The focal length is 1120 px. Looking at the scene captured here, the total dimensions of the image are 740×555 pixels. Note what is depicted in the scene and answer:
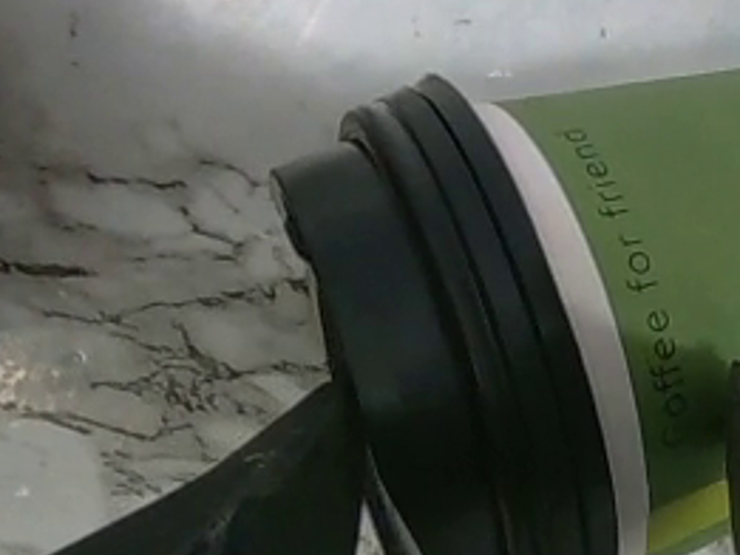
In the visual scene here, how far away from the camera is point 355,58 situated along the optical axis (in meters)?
0.214

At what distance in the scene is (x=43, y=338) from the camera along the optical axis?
22.2 centimetres

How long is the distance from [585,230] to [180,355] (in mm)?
102

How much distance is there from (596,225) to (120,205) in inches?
4.03

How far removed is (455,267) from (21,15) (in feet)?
0.354

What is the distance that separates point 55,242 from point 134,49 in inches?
1.51

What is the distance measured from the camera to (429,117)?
15.7cm

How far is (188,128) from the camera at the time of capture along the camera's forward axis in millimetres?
215

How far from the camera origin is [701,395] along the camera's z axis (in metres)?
0.150

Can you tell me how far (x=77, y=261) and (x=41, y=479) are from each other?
0.043m

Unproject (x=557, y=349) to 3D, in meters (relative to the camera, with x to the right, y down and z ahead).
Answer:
(0.024, 0.009, 0.142)

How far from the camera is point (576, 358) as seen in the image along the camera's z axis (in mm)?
142

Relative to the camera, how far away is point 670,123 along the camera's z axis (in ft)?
0.539

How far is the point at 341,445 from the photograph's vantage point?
5.47 inches

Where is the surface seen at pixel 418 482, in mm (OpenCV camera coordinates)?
(6, 26, 144)

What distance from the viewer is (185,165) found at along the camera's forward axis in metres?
0.217

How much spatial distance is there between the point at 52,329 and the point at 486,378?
10.9cm

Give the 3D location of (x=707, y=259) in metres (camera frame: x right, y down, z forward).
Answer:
(0.047, -0.003, 0.151)
